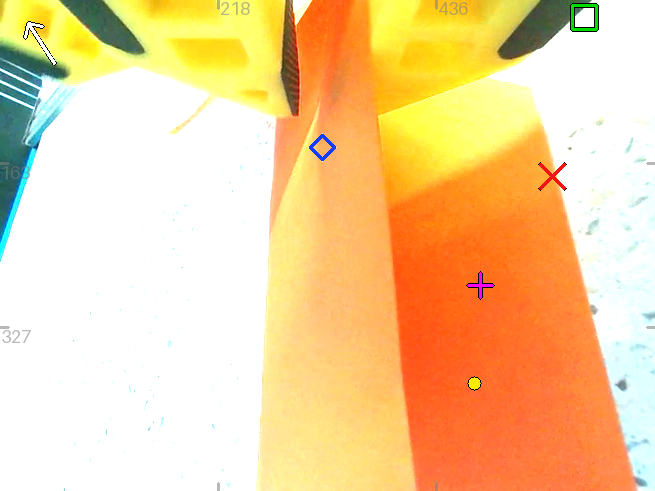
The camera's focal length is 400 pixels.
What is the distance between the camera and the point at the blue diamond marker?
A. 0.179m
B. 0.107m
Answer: B. 0.107m
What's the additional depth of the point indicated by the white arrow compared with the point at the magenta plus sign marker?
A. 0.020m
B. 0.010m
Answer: A. 0.020m
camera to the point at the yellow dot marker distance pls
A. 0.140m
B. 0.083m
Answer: B. 0.083m
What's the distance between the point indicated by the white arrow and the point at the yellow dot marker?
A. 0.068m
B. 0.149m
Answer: B. 0.149m
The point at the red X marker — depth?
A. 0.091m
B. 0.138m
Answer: A. 0.091m
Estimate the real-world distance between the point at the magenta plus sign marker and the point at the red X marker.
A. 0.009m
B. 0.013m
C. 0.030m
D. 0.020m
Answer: C. 0.030m
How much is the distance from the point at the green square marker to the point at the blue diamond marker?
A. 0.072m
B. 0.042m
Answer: A. 0.072m
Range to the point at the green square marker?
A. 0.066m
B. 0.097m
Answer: B. 0.097m
